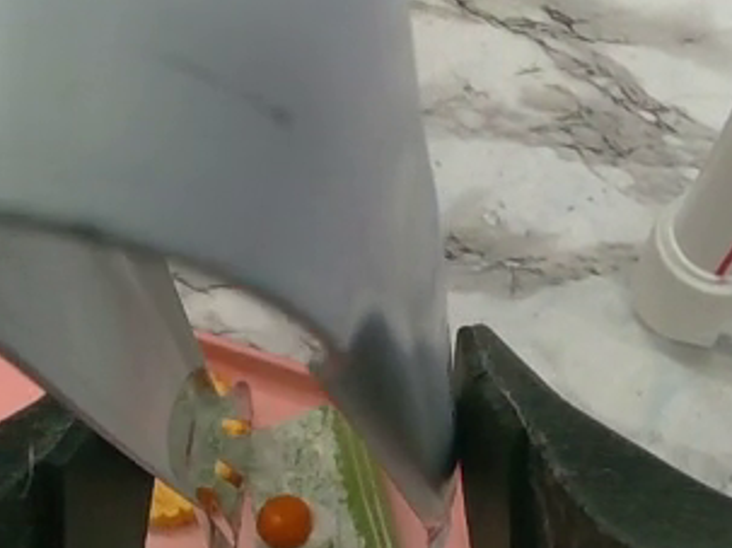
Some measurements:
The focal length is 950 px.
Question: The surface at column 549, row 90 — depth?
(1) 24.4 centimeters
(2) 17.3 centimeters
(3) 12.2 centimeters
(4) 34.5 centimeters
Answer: (4)

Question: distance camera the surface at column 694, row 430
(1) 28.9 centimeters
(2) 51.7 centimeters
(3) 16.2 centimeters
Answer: (1)

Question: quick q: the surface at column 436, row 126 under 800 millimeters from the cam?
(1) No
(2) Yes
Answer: (2)

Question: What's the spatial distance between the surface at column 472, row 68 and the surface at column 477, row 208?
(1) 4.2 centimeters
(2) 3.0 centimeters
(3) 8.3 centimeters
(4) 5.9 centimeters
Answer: (4)

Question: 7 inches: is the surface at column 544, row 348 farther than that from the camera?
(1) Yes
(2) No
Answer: (1)

